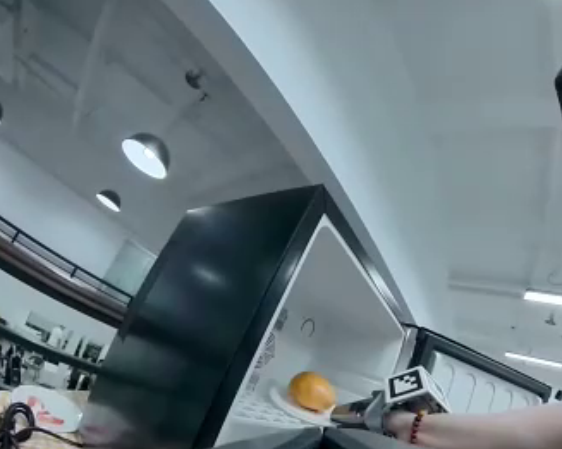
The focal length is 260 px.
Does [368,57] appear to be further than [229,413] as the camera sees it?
Yes

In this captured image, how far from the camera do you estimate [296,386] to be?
42.2 centimetres

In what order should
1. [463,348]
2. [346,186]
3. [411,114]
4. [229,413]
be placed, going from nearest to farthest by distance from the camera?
[229,413] → [463,348] → [346,186] → [411,114]

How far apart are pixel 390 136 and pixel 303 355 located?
2.232 metres

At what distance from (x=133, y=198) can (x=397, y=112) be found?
4.661 metres

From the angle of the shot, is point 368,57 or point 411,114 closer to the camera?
point 368,57

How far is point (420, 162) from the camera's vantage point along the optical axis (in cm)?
274.2

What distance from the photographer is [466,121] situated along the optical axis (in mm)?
2262

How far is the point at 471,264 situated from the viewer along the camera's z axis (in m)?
3.394

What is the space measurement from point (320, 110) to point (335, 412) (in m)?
1.536

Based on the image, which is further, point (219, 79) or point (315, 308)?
point (219, 79)

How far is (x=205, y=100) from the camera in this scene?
302.4 centimetres

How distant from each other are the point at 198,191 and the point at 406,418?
4451 mm

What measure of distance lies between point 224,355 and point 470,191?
136.17 inches

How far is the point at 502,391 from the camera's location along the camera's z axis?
0.372 meters

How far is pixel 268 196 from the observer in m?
0.345

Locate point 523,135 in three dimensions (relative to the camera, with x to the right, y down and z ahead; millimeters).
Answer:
(2279, -1047, 1964)

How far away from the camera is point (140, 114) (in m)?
3.434

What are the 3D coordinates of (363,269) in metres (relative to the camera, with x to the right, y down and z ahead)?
(0.115, 0.060, 0.348)

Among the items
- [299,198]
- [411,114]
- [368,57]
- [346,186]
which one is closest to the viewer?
[299,198]

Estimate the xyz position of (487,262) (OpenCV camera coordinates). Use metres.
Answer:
(3.083, 0.407, 3.186)

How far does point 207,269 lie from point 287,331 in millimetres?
290

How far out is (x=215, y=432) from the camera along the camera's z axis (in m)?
0.176
